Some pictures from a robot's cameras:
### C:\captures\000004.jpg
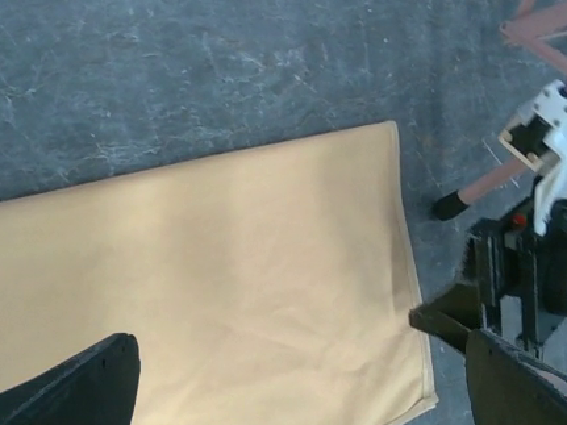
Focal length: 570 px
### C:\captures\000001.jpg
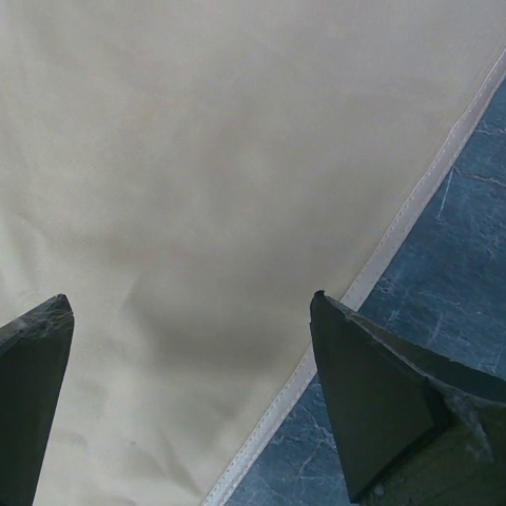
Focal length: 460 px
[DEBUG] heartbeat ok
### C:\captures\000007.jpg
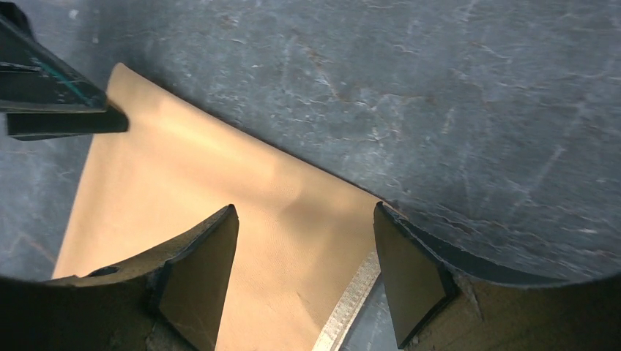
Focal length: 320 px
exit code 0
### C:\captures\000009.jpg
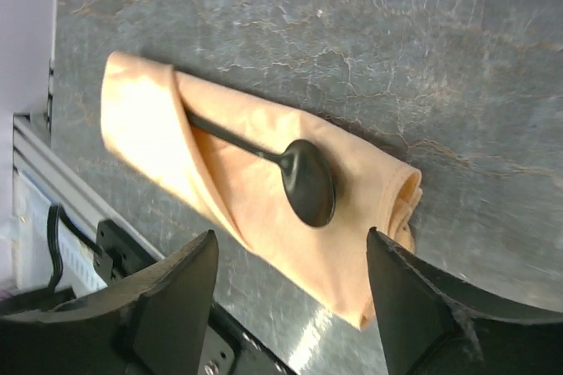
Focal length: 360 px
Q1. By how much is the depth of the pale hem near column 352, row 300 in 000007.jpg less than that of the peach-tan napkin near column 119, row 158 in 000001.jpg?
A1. 2.5 cm

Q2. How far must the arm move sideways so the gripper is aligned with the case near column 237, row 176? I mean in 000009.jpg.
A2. left: 3.7 cm

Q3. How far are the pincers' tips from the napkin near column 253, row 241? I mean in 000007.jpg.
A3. 5.8 cm

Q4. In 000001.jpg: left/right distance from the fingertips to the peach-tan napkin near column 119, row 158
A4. left: 2.9 cm

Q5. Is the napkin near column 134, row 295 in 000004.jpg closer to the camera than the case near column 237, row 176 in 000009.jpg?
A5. no

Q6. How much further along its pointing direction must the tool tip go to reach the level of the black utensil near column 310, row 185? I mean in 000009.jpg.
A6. 4.7 cm

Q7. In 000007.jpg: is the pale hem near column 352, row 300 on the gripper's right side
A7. yes

